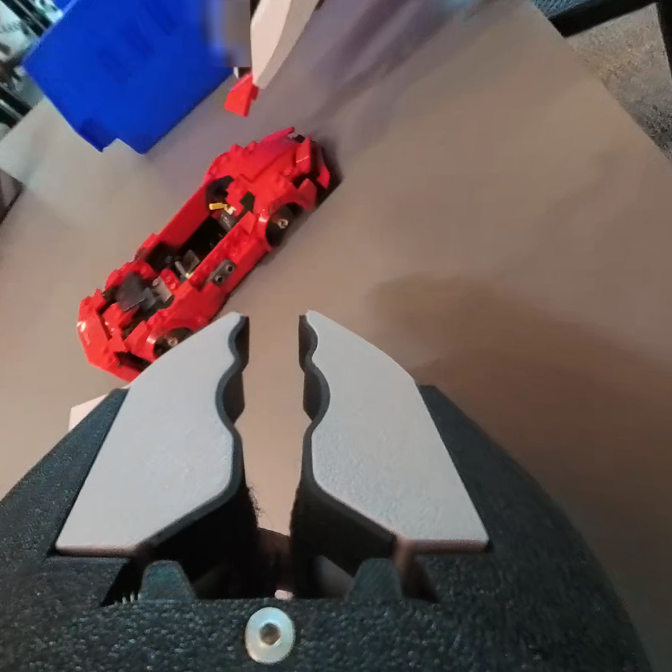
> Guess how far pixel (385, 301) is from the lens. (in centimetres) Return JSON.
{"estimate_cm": 18.8}
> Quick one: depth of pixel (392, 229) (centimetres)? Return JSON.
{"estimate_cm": 20.2}
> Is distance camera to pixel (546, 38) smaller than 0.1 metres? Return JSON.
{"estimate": false}
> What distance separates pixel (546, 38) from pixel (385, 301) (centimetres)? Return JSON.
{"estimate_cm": 14.0}
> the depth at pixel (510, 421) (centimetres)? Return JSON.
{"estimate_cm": 15.1}
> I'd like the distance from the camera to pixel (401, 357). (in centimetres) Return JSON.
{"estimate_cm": 17.6}
